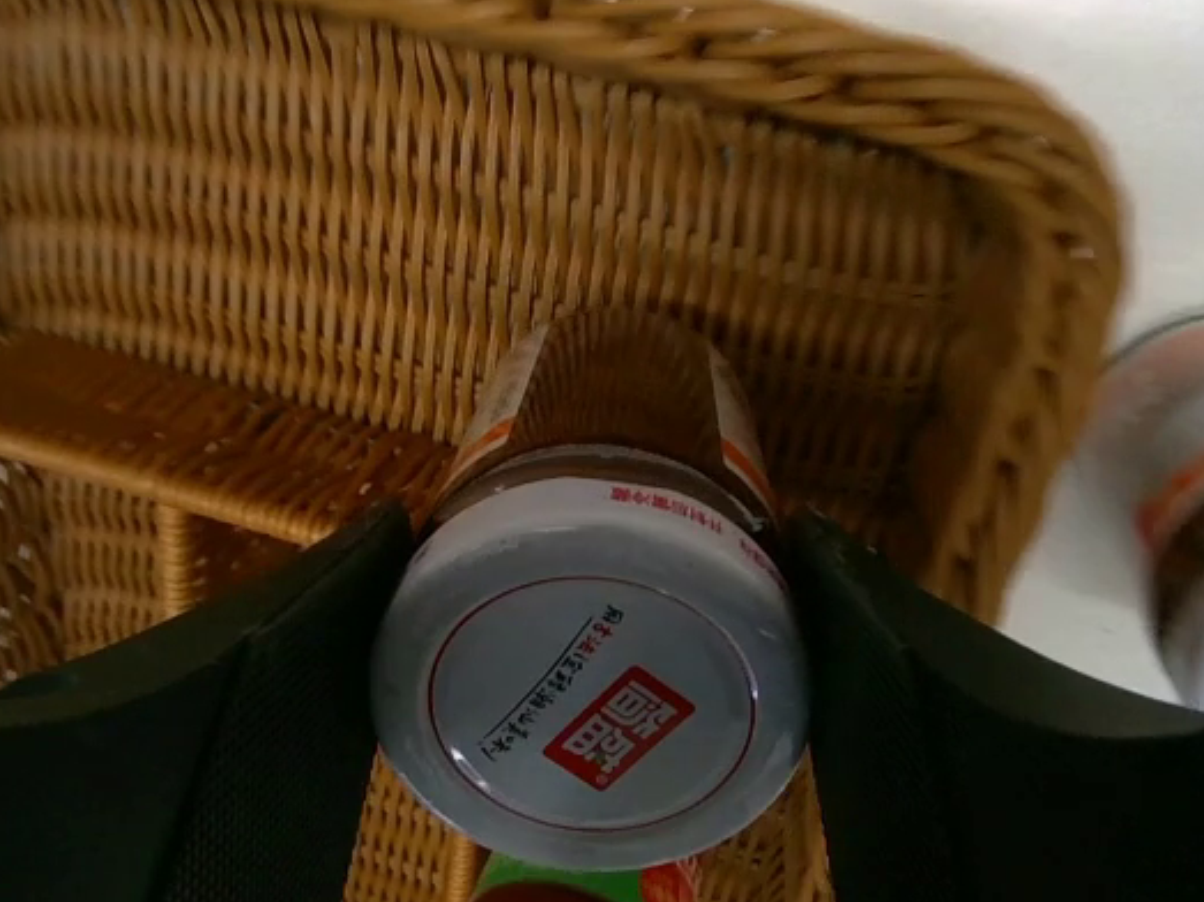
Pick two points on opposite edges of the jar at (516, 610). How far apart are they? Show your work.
Physical size ~ 5.1 cm
Edge pixels: (378, 638), (771, 559)
Size in pixels = sqrt((771 - 378)**2 + (638 - 559)**2) = 401 px
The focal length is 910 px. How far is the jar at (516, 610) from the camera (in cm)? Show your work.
Depth = focal length * physical size / size in pixels = 910 * 5.1 / 401 = 11.6 cm
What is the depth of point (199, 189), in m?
0.237
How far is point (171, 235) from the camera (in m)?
0.247
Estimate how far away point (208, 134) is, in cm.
23.1
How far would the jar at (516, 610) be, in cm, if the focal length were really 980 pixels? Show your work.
Depth = focal length * physical size / size in pixels = 980 * 5.1 / 401 = 12.5 cm
